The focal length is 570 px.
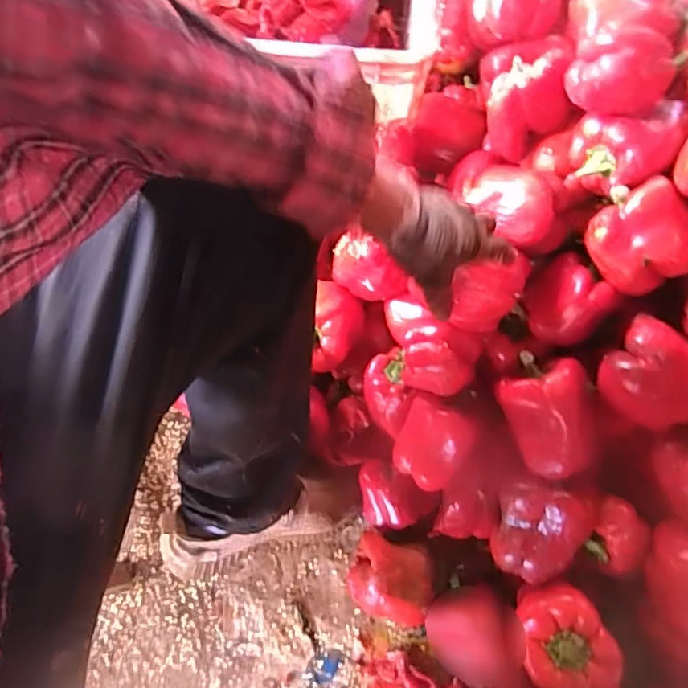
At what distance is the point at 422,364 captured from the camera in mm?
596

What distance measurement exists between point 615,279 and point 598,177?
112 mm

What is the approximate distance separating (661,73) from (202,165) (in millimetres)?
440

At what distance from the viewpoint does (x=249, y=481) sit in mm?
596

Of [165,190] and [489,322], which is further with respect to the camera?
[489,322]

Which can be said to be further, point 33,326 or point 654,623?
point 654,623

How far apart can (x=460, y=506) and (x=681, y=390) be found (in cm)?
24.6

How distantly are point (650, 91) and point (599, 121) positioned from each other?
0.05 meters

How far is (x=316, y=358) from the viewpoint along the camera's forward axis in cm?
68.4

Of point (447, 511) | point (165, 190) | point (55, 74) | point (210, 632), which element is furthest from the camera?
point (210, 632)

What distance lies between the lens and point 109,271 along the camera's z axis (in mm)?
387

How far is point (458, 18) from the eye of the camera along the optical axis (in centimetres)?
67.9

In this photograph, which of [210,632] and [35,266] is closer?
[35,266]

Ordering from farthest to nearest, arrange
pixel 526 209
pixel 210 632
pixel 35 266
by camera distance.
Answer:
pixel 210 632 > pixel 526 209 > pixel 35 266

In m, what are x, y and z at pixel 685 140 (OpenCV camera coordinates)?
(0.313, -0.186, 0.521)

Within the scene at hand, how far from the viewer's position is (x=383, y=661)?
671 millimetres

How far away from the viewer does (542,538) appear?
22.50 inches

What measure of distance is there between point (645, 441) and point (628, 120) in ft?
1.09

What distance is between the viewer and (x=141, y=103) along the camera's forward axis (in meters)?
0.28

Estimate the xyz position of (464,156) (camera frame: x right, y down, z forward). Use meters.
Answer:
(0.149, -0.231, 0.702)

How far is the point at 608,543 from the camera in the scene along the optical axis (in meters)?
0.57

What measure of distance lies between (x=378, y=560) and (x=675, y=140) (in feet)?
1.68

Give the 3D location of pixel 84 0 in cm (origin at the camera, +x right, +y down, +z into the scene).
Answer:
(-10.7, -14.2, 23.6)
